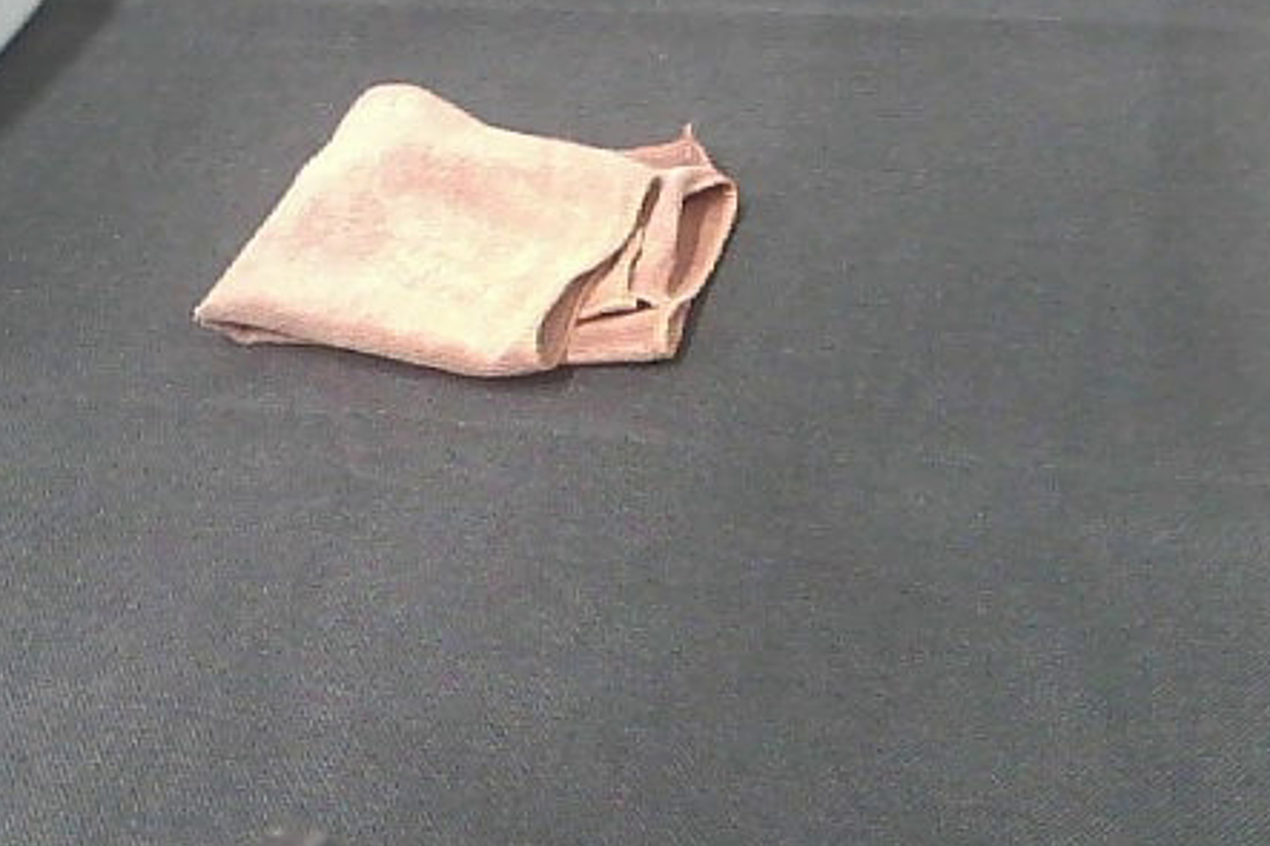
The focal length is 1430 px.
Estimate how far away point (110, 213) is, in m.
0.627
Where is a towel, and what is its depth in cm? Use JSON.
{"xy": [442, 239], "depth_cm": 57.2}
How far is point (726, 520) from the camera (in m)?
0.488
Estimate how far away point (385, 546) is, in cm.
49.2
